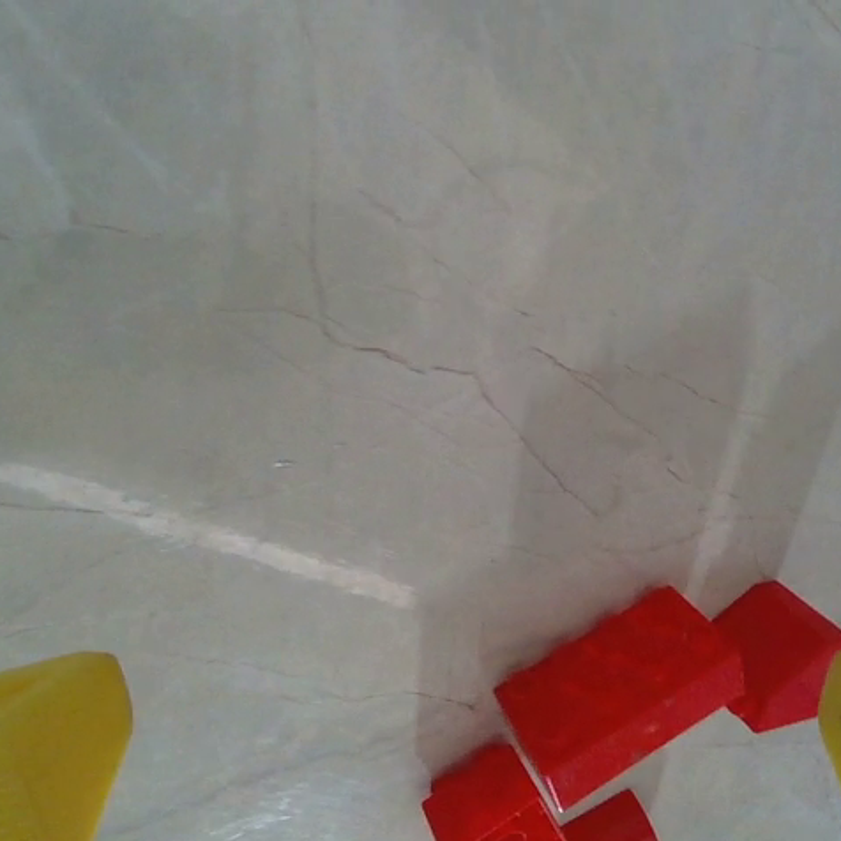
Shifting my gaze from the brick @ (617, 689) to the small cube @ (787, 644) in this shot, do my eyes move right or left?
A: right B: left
A
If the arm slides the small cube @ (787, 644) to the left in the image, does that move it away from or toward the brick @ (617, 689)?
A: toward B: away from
A
